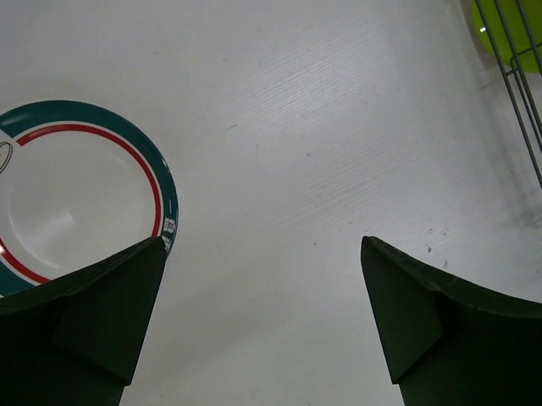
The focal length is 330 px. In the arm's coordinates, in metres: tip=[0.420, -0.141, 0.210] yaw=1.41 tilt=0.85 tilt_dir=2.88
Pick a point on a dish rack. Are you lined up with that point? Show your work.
Dish rack: at (529, 116)
Where the gripper would land if lowered vertically: (247, 216)
Gap right in the picture ≈ 0.311 m
Gap up in the picture ≈ 0.106 m
Picture right, in the arm's axes = (cos(yaw), sin(yaw)) = (cos(1.41), sin(1.41)) = (0.160, 0.987)
Picture up, in the arm's axes = (-sin(yaw), cos(yaw)) = (-0.987, 0.160)
Move = gap right × picture right + gap up × picture up = 0.311 × (0.160, 0.987) + 0.106 × (-0.987, 0.160) = (-0.055, 0.324) m
Goal = tip + move = (0.420, -0.141) + (-0.055, 0.324) = (0.365, 0.183) m
Length of the move = √((-0.055)² + 0.324²) = 0.329 m
Lined up (within 0.02 m)? 0.329 ≥ 0.02, so no
